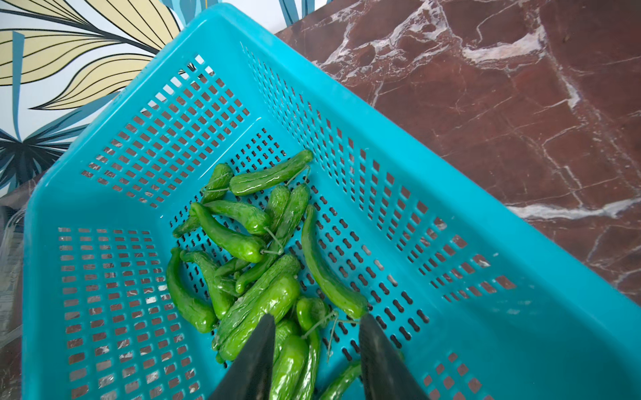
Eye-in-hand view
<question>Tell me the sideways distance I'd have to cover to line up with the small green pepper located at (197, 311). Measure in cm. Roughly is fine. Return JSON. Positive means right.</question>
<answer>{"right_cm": -11}</answer>
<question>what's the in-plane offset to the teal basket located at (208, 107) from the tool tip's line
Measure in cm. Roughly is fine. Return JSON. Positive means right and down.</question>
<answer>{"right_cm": -13, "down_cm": -6}</answer>
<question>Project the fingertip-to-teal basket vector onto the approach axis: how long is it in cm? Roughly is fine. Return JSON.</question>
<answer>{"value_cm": 22}</answer>
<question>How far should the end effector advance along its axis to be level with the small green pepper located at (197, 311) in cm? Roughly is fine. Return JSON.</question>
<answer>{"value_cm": 8}</answer>
